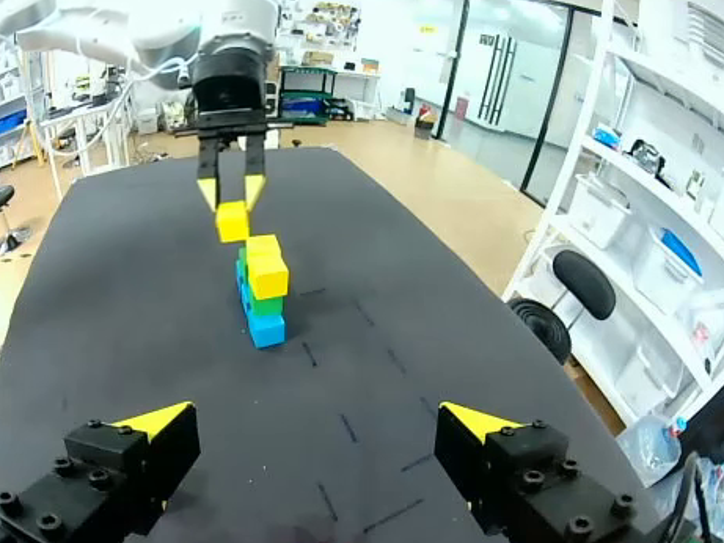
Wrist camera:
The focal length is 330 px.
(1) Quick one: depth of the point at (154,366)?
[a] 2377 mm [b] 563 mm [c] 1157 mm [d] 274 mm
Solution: [d]
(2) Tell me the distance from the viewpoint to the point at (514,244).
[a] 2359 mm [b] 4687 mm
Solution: [a]
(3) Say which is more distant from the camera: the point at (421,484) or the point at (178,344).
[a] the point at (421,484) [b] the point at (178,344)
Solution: [b]
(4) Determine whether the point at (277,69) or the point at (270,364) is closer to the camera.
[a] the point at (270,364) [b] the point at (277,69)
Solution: [a]
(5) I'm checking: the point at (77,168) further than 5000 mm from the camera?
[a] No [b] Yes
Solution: [a]
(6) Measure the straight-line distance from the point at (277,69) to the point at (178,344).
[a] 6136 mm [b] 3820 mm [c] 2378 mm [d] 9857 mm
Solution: [b]
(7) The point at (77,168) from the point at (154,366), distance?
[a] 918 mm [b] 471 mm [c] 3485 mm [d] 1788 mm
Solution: [c]
